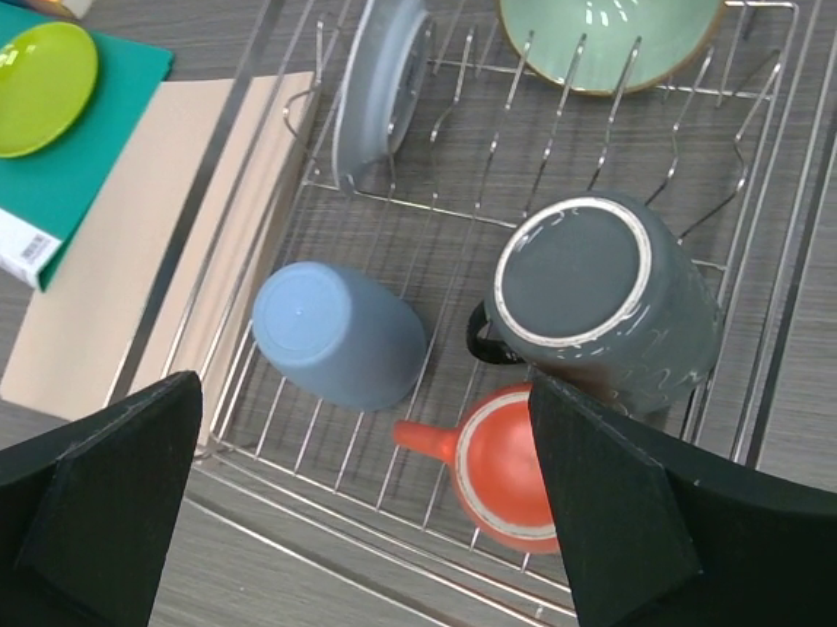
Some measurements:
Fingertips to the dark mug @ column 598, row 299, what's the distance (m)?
0.141
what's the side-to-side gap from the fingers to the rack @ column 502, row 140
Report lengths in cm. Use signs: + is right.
9.3
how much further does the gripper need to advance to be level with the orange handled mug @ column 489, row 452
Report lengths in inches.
0.9
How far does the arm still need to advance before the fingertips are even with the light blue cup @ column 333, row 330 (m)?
0.082
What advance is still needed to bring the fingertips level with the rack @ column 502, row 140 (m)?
0.272
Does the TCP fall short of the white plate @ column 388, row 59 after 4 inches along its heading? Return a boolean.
true
